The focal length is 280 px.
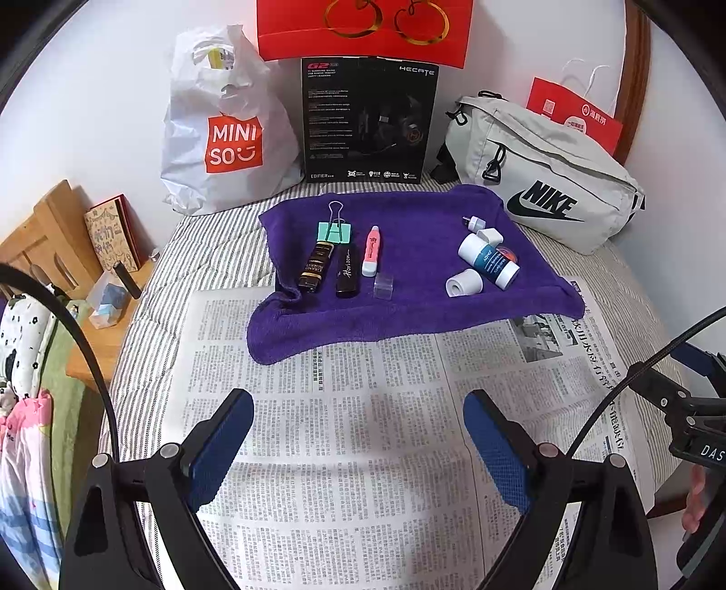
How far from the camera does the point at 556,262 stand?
0.363 metres

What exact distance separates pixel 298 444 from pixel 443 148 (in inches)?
22.50

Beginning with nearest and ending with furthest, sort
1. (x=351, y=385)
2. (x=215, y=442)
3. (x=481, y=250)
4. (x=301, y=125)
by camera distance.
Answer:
(x=215, y=442) → (x=351, y=385) → (x=481, y=250) → (x=301, y=125)

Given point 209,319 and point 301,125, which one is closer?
point 209,319

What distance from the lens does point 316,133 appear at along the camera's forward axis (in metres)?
0.378

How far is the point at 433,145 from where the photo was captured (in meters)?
0.482

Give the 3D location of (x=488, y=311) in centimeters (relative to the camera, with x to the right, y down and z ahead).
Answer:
(13.5, -0.4, 27.0)

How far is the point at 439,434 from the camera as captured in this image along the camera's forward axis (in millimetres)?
212

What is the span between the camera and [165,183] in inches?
13.83

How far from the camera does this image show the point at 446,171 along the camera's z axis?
47.5 cm

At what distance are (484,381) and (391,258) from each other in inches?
7.01

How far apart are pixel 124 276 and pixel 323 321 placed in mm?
548

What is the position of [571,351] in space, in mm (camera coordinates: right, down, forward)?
(257, 43, 263)

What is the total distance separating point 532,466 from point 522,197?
1.459 ft

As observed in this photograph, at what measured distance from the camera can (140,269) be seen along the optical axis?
1.882ft

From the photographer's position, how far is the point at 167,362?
24.3 centimetres

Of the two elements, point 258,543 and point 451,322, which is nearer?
point 258,543

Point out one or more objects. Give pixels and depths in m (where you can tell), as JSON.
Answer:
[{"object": "white cap", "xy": [463, 282], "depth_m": 0.278}, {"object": "newspaper", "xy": [363, 408], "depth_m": 0.226}, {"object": "clear cap", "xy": [382, 287]}, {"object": "purple towel", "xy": [408, 290], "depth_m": 0.303}, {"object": "black-gold tube", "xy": [315, 271], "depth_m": 0.303}, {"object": "black headset box", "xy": [367, 122], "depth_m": 0.369}]
